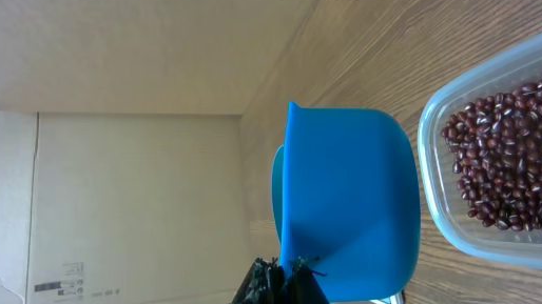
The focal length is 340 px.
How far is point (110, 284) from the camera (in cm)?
104.1
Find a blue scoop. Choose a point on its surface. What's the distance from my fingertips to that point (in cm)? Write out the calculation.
Where the fingertips would meet: pixel (288, 280), depth ≈ 9.5 cm
Blue scoop: pixel (349, 229), depth ≈ 10.0 cm
Ahead = object depth - fingertip depth = 10.0 - 9.5 = 0.5 cm
Right of the fingertips ≈ 1.8 cm
Down from the fingertips ≈ -1.3 cm
Total distance = √(ahead² + right² + down²) = √(0.5² + 1.8² + (-1.3)²) = 2.3 cm
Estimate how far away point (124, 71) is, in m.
0.769
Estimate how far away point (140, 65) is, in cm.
75.5
